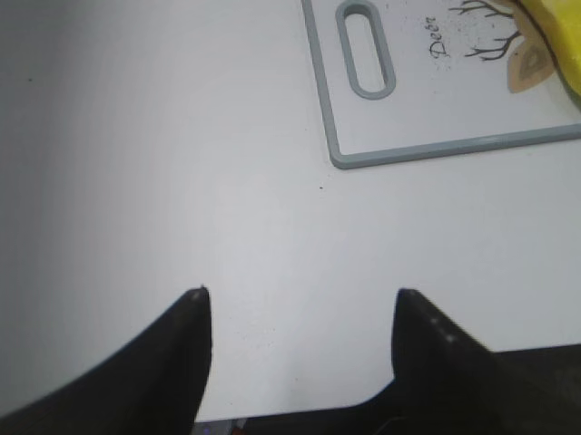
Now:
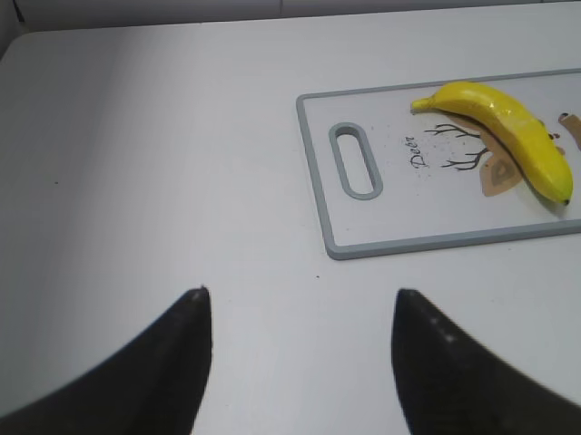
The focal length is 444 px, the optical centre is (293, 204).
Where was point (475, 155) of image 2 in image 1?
[504, 41]
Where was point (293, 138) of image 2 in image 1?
[294, 19]
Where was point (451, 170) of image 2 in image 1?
[475, 61]
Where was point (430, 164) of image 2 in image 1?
[452, 53]
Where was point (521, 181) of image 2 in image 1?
[553, 74]
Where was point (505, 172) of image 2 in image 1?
[536, 62]
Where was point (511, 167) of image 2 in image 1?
[544, 55]
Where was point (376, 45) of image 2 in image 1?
out of view
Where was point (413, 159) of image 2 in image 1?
[433, 47]
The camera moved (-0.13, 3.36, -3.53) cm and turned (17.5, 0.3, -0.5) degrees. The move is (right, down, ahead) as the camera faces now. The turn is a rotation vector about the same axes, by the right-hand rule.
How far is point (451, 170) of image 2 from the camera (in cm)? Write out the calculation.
In image 1: (475, 61)
Lens distortion: small
Corrected for the turn = (475, 61) rotated by (-17.5, -0.3, 0.5) degrees = (464, 203)
Parallax in y = 203 - 170 = 33 px
Pixels from centre = 203 - 204 = -1 px
Depth = (focal length × move down - pixels from centre × move ahead) / parallax = (444 × 3.36 - (-1) × (-3.53)) / 33 = (1491.84 - 3.53) / 33 = 1488.31 / 33 = 45.1 cm
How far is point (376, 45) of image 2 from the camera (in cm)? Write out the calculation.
In image 1: out of view, so can't triangulate
Estimated depth ≈ 60.3 cm
